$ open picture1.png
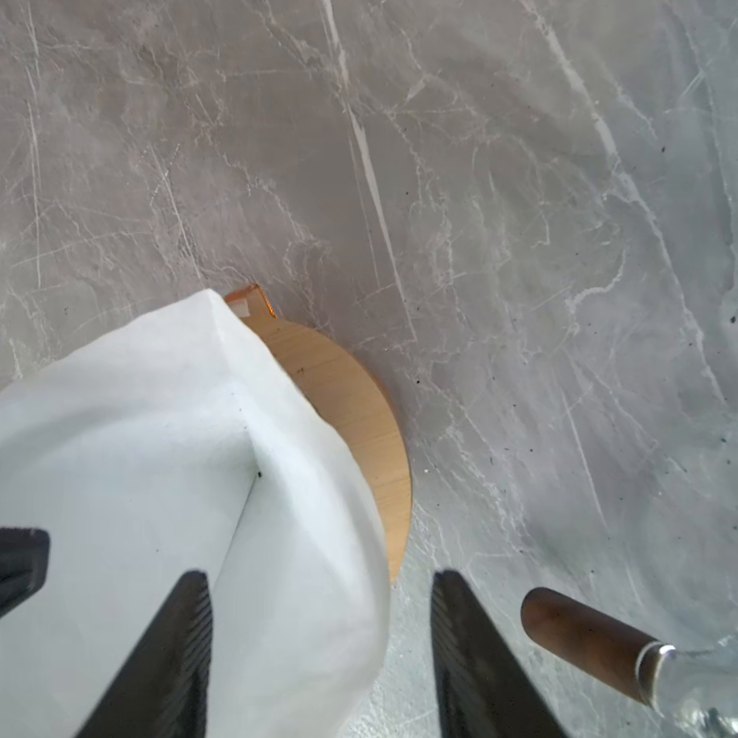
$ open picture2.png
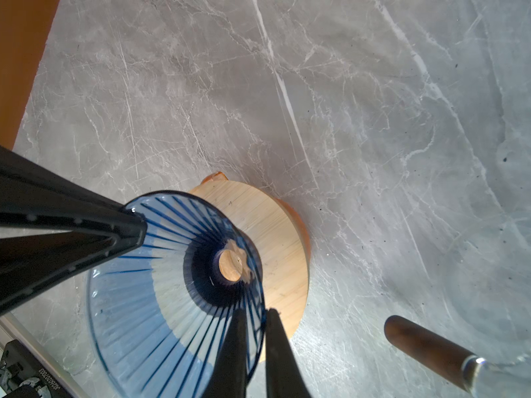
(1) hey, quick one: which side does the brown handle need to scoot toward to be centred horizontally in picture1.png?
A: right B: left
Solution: B
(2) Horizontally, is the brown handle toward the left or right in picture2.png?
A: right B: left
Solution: A
